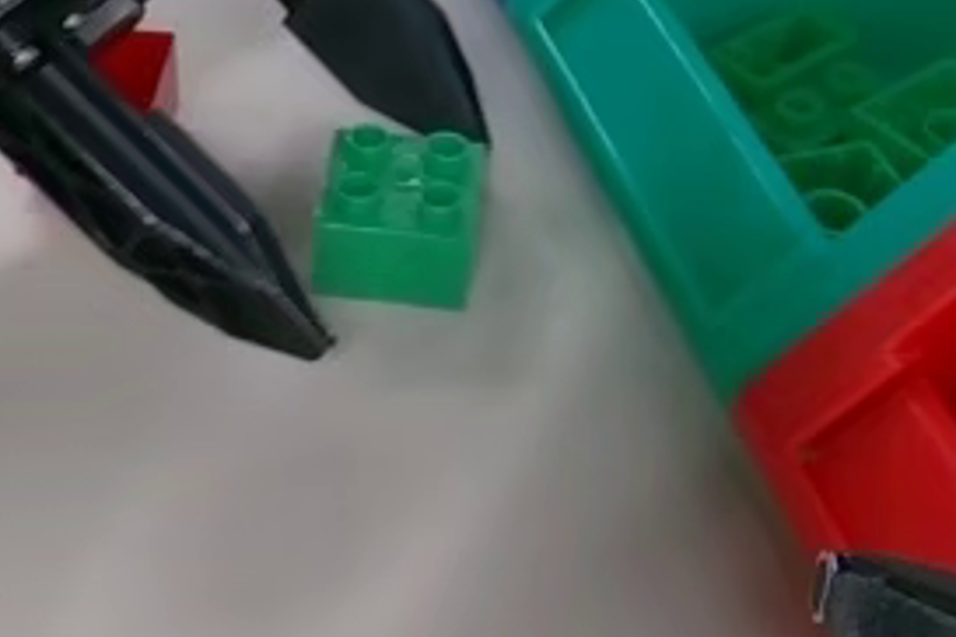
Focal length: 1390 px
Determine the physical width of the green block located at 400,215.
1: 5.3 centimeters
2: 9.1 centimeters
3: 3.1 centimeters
3
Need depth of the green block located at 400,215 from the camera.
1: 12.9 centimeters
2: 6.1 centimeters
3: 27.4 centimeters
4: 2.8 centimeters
3
